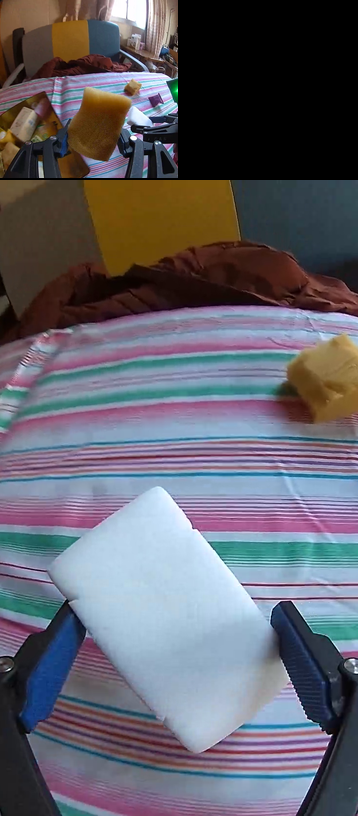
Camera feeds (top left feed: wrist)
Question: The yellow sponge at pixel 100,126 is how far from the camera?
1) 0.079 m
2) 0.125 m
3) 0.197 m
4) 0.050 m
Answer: 1

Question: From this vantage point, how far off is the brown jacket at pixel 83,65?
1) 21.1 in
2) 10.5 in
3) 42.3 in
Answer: 1

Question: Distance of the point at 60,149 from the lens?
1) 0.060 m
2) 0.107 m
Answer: 1

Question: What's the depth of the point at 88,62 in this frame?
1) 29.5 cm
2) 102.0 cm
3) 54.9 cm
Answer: 3

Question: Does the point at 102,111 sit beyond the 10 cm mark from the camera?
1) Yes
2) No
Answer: 2

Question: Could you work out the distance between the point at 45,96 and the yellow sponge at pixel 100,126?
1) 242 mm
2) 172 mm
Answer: 1

